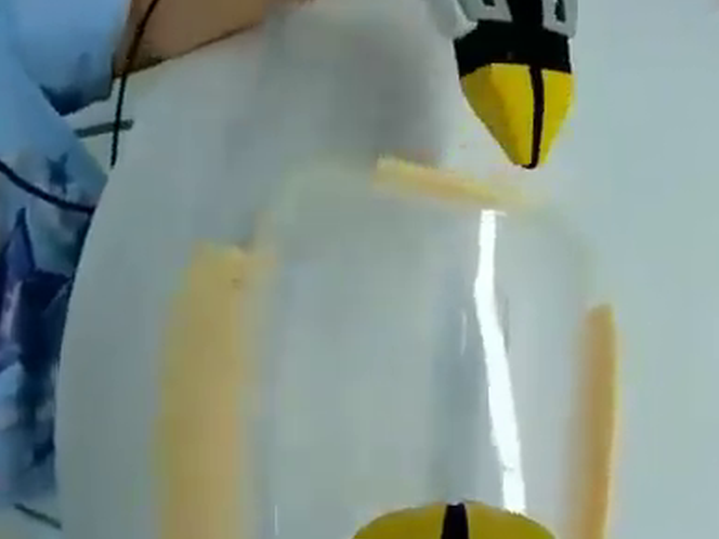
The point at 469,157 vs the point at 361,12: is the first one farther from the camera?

No.

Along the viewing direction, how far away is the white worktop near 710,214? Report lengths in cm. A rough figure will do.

Roughly 26 cm.

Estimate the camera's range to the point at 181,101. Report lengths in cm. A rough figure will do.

Roughly 24 cm.

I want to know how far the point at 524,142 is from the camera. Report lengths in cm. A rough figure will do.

Roughly 14 cm.

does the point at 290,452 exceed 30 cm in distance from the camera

No.

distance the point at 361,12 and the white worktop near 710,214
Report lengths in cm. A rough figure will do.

Roughly 37 cm.

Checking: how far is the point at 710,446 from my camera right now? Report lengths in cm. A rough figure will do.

Roughly 19 cm.

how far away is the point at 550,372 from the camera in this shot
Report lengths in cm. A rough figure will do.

Roughly 20 cm.

